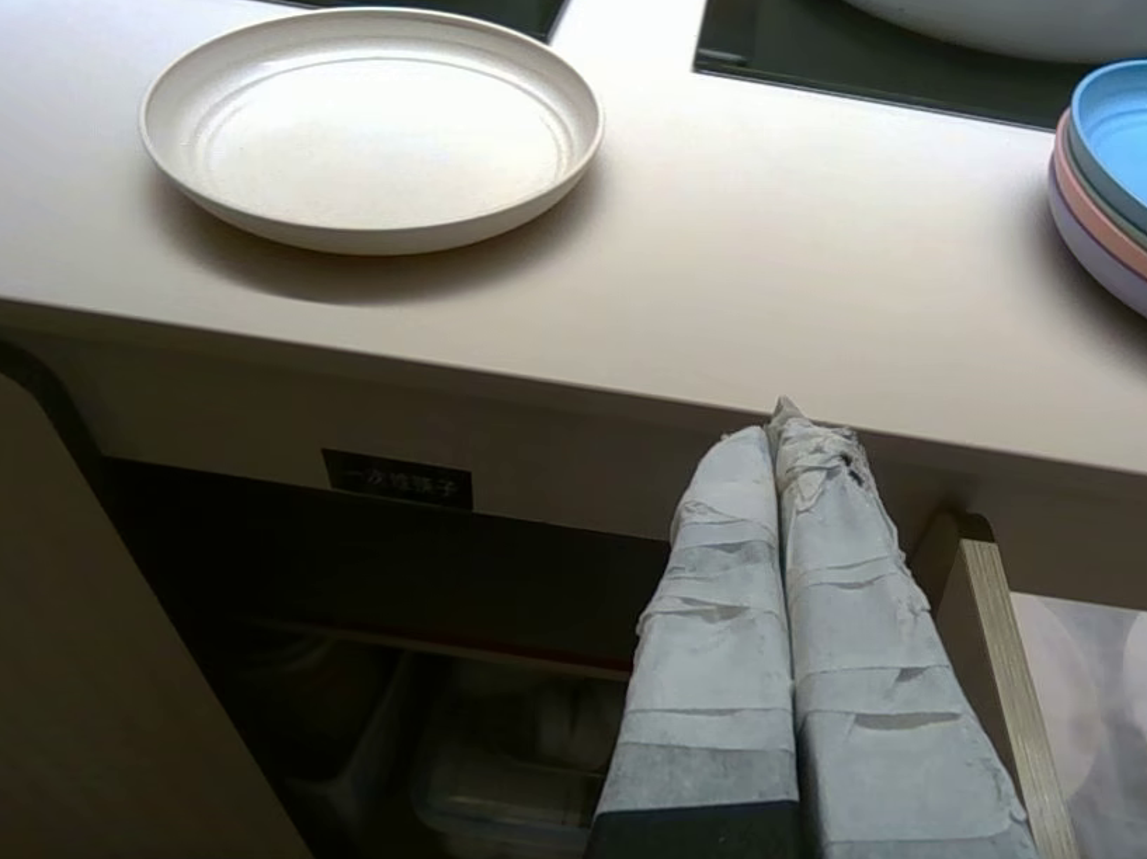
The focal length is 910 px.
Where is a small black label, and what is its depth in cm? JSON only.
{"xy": [398, 479], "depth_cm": 40.9}
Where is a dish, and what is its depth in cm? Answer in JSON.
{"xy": [369, 122], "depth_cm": 42.9}
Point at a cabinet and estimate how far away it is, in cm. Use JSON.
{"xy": [386, 637], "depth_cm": 72.3}
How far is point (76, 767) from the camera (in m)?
0.683
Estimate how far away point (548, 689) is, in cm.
87.1
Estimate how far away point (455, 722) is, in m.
0.854
